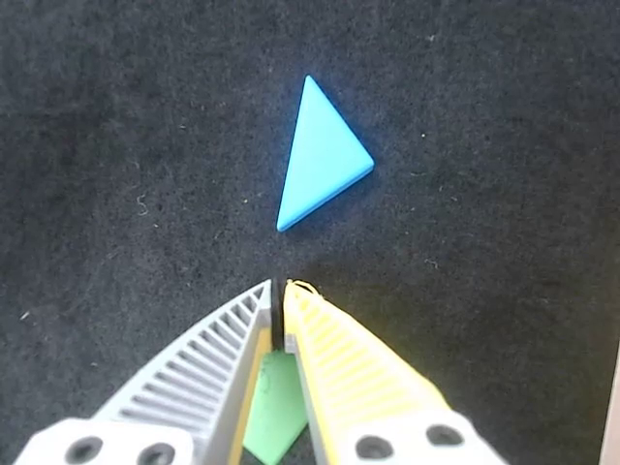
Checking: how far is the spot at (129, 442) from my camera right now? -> I'd estimate 7.1 centimeters.
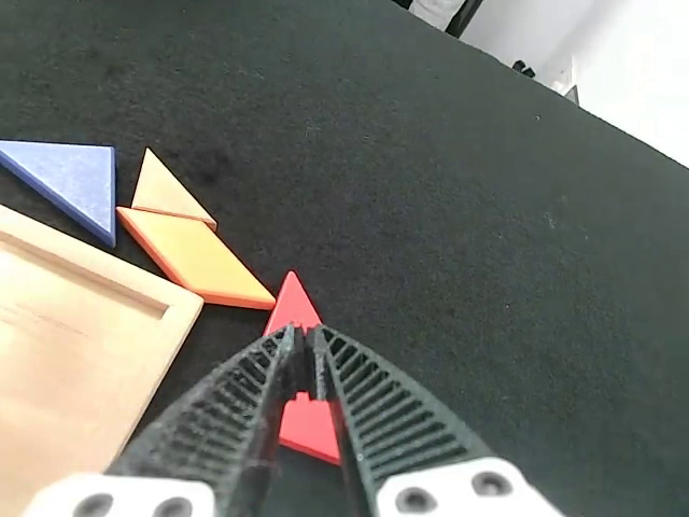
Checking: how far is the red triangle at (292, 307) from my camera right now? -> I'd estimate 20.6 centimeters.
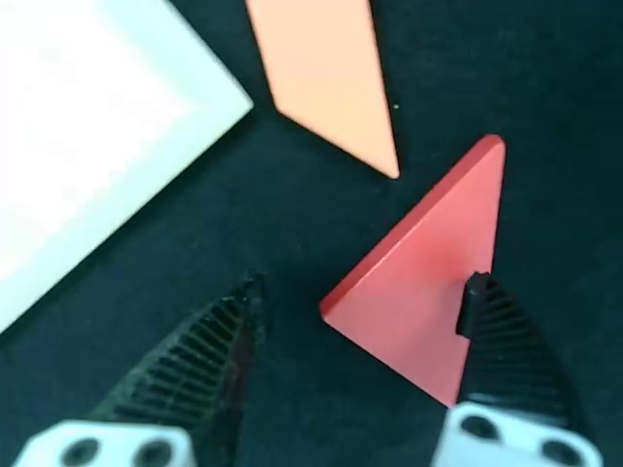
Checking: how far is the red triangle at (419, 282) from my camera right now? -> I'd estimate 12.9 centimeters.
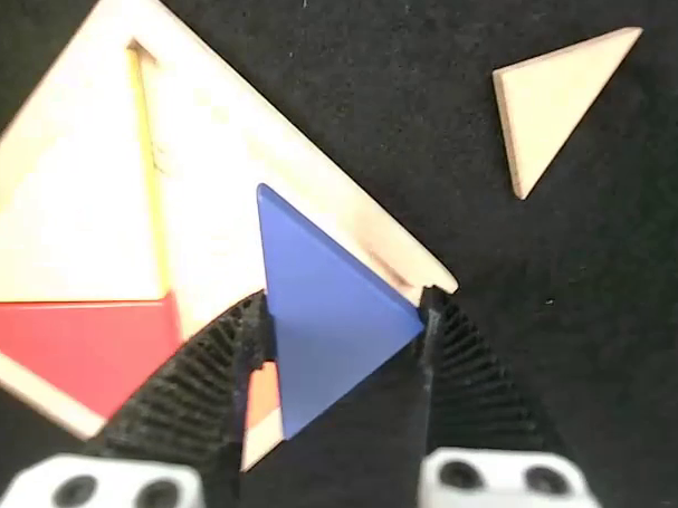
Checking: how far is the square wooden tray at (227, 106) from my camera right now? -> I'd estimate 13.2 centimeters.
